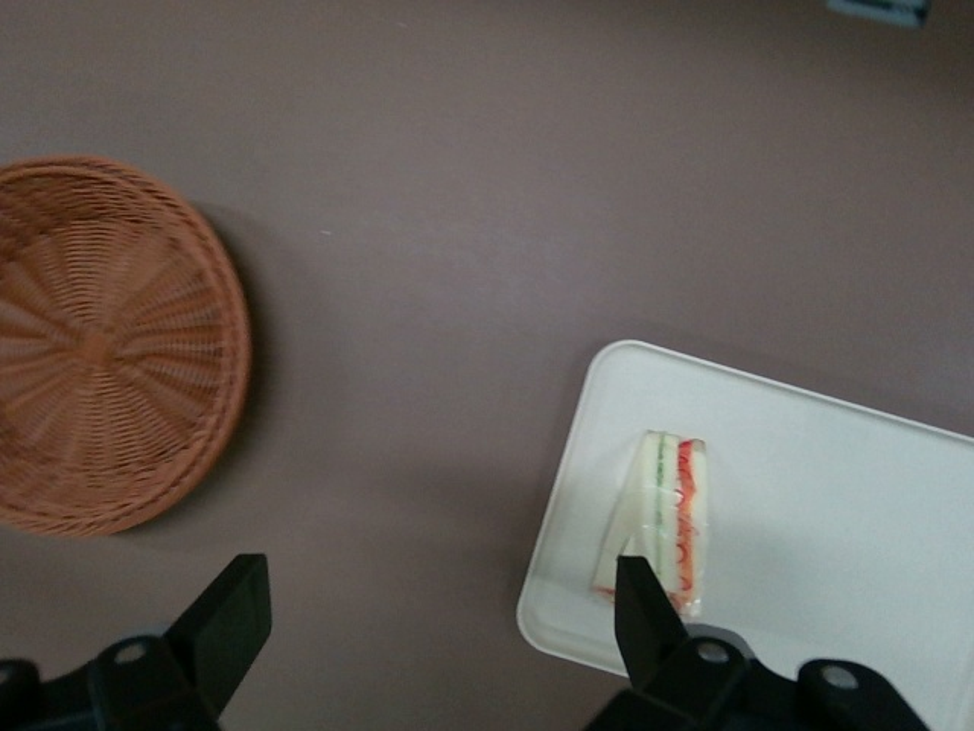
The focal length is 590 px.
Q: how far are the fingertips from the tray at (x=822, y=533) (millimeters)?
Close to 427 millimetres.
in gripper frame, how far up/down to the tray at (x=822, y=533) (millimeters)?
It's 128 millimetres down.
